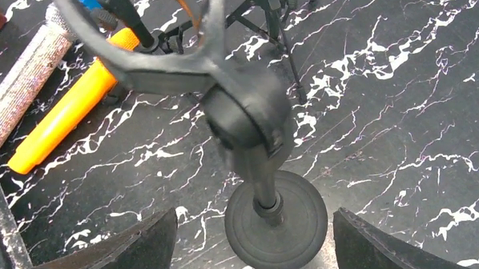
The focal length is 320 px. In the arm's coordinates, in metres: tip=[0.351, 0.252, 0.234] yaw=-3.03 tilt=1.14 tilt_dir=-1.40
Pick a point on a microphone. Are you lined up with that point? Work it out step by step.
Microphone: pixel (54, 38)
Going straight down, the gripper lands at: (279, 242)
Gap right in the picture ≈ -0.297 m
Gap up in the picture ≈ 0.266 m
Picture right, in the arm's axes = (cos(yaw), sin(yaw)) = (cos(-3.03), sin(-3.03)) = (-0.994, -0.111)
Picture up, in the arm's axes = (-sin(yaw), cos(yaw)) = (0.111, -0.994)
Move = gap right × picture right + gap up × picture up = -0.297 × (-0.994, -0.111) + 0.266 × (0.111, -0.994) = (0.325, -0.231) m
New position = tip + move = (0.351, 0.252) + (0.325, -0.231) = (0.676, 0.021) m
Length of the move = √(0.325² + (-0.231)²) = 0.399 m
Lined up (within 0.02 m)? 0.399 ≥ 0.02, so no
